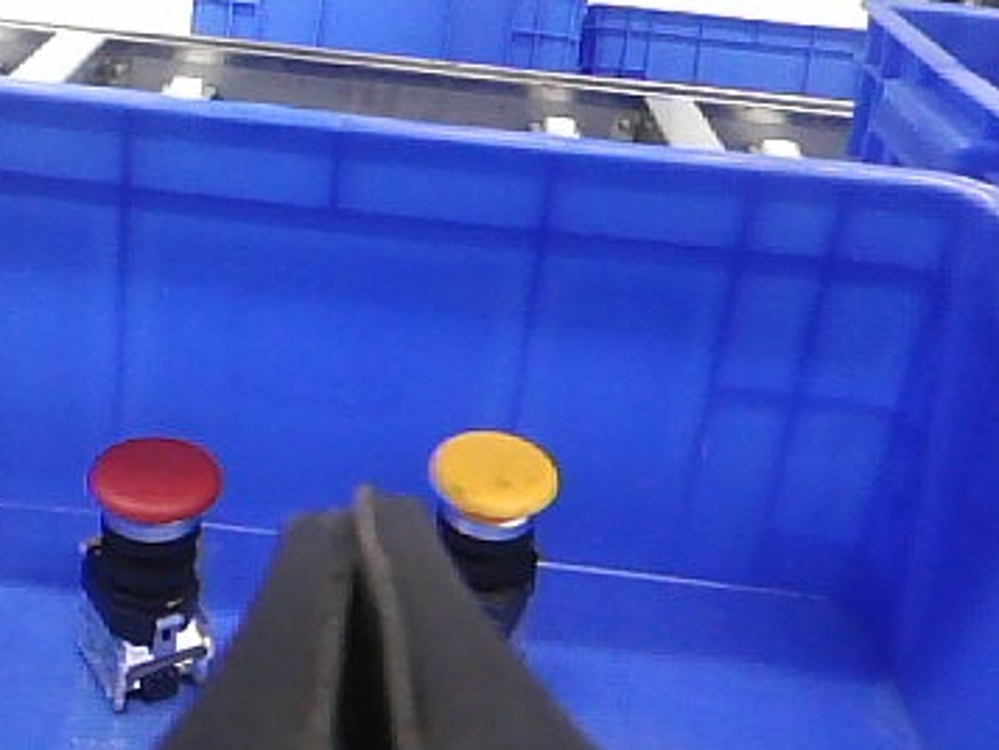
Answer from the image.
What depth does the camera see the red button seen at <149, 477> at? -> 15.8 inches.
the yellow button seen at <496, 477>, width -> 1.5 inches.
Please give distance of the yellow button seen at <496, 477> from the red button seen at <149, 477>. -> 4.0 inches.
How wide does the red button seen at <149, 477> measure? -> 1.5 inches.
